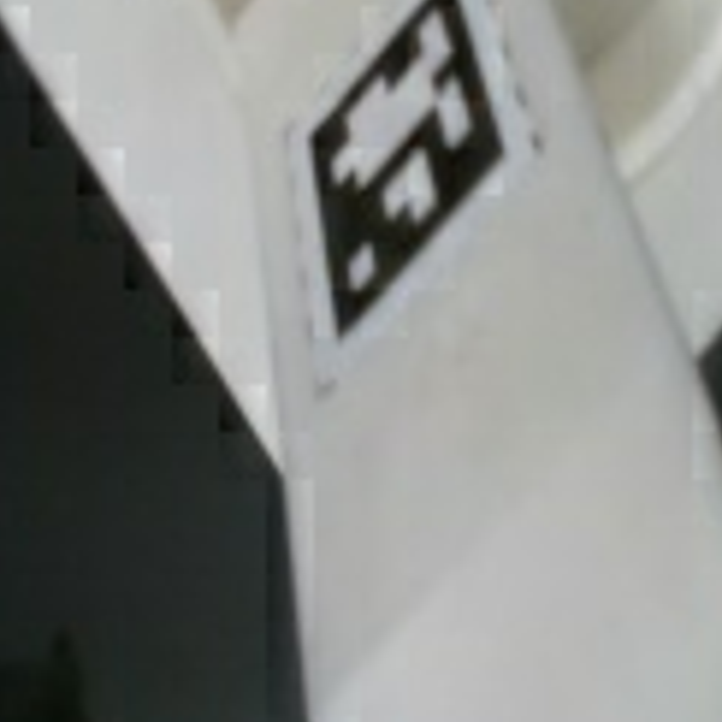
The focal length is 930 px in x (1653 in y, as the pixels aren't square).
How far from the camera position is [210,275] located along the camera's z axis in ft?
0.475

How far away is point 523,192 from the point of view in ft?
0.281

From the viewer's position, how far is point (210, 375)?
18.5cm

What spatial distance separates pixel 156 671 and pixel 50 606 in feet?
0.076

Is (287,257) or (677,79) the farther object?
(677,79)

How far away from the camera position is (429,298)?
0.290 ft

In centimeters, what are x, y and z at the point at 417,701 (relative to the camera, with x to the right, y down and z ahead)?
(0.5, 1.6, 8.0)

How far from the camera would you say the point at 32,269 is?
179mm

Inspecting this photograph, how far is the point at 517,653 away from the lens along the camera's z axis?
0.079 m

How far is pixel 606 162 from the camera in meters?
0.082

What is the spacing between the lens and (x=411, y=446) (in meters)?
0.084

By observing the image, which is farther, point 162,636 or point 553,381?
point 162,636

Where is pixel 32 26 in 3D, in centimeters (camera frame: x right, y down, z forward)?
(-4.6, -2.7, 13.3)

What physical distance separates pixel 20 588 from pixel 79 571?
0.012 meters

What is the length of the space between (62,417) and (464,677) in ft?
0.418

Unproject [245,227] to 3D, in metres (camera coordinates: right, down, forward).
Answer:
(-0.018, -0.011, 0.143)

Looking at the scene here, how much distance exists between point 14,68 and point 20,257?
2.1 cm

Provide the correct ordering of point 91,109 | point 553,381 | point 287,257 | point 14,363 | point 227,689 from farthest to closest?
point 227,689
point 14,363
point 91,109
point 287,257
point 553,381

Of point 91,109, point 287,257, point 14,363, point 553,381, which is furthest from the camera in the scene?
point 14,363

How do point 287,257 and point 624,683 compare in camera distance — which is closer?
point 624,683

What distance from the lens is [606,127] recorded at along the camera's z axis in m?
0.146

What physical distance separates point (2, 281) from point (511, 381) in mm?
128
